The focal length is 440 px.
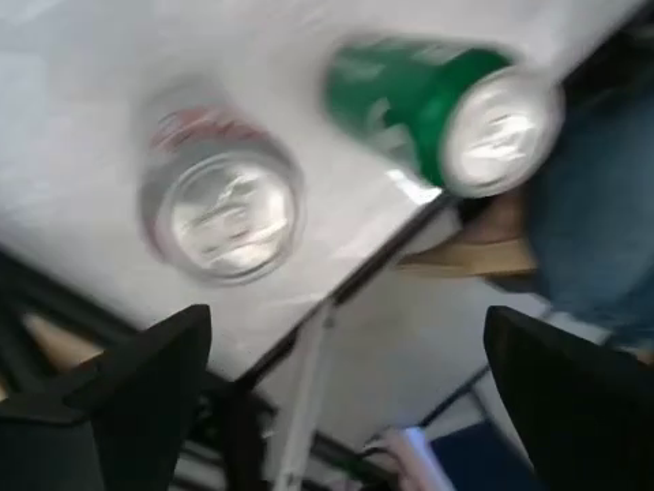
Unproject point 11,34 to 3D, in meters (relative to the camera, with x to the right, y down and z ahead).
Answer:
(-0.155, -0.104, 0.204)

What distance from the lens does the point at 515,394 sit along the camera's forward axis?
9.3 cm

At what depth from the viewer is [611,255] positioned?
0.447 metres

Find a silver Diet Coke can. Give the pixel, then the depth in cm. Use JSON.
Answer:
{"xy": [221, 205], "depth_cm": 16.2}

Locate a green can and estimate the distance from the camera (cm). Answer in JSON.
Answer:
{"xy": [440, 101], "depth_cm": 18.7}

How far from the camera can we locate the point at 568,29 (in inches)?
13.42

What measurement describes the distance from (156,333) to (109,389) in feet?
0.074

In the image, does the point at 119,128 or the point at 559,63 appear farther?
the point at 559,63

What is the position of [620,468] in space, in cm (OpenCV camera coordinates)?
(4.3, 3.2, 6.7)

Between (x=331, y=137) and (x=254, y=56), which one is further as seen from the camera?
(x=331, y=137)

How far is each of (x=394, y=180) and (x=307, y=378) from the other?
0.164 metres

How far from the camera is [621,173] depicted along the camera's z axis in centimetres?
37.4

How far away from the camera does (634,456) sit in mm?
64

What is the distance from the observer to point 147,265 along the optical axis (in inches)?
11.55

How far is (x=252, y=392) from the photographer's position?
0.360 m

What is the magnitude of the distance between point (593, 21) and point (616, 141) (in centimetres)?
9.3

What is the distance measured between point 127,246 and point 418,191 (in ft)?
0.726

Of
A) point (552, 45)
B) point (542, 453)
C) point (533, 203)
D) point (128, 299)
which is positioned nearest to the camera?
point (542, 453)

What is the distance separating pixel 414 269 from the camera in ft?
1.931
